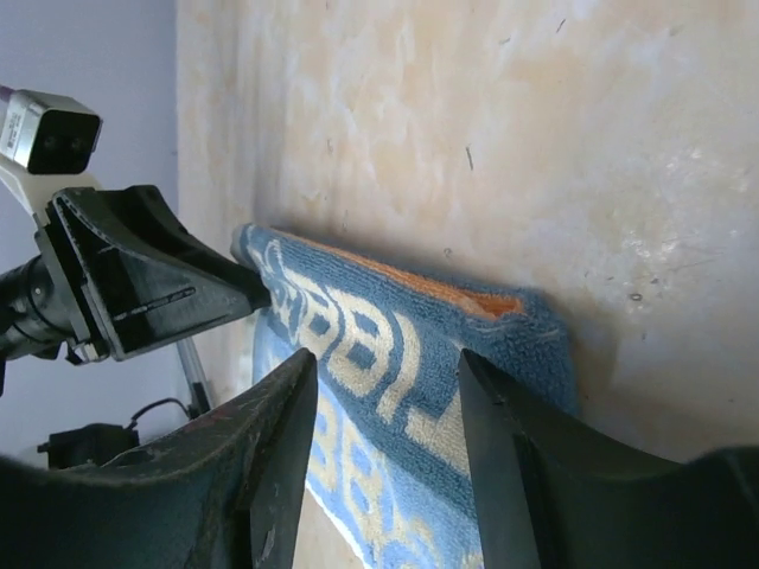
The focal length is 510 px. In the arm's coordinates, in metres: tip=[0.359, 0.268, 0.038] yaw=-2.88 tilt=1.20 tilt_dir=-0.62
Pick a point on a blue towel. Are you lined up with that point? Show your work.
Blue towel: at (386, 320)
Where the gripper would land if lowered vertically: (432, 353)
Offset right in the image ≈ -0.026 m
Offset up in the image ≈ 0.007 m
Image right, in the arm's axes = (cos(yaw), sin(yaw)) = (cos(-2.88), sin(-2.88)) = (-0.966, -0.259)
Image up, in the arm's axes = (-sin(yaw), cos(yaw)) = (0.259, -0.966)
Move = offset right × image right + offset up × image up = -0.026 × (-0.966, -0.259) + 0.007 × (0.259, -0.966) = (0.027, 0.000) m
Target = tip + move = (0.359, 0.268) + (0.027, 0.000) = (0.386, 0.268) m
Distance to move = √(0.027² + 0.000²) = 0.027 m
Lined up (within 0.02 m)? 0.027 ≥ 0.02, so no
